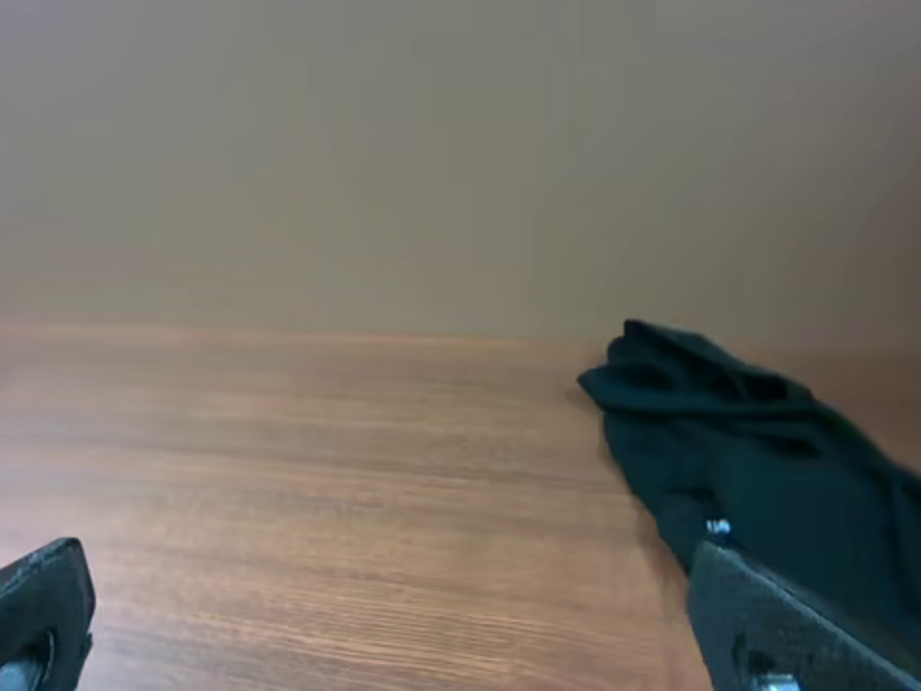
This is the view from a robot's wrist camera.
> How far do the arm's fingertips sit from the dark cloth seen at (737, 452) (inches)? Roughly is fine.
14 inches.
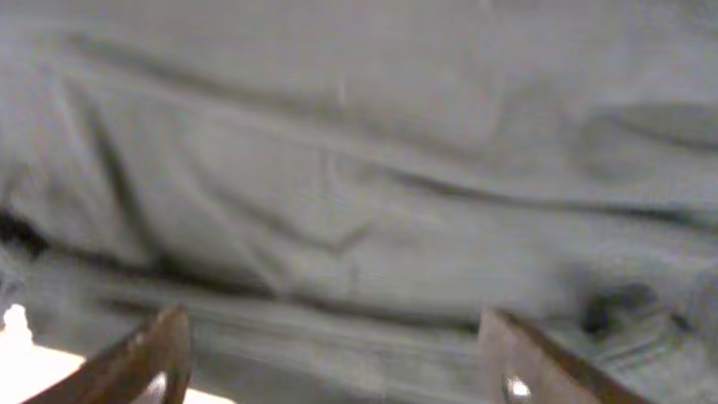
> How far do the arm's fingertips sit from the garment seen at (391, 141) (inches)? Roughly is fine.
5 inches.
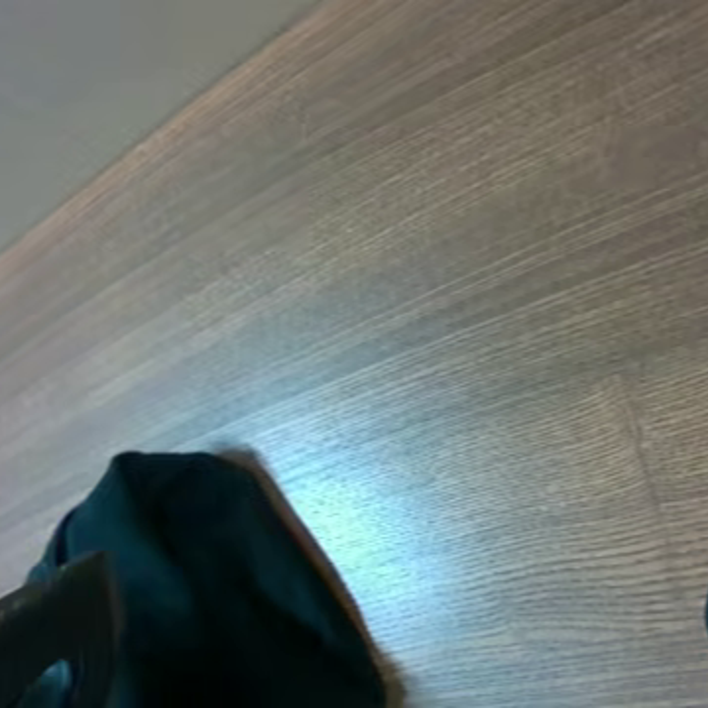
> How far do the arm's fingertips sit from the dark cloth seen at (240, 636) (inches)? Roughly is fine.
10 inches.
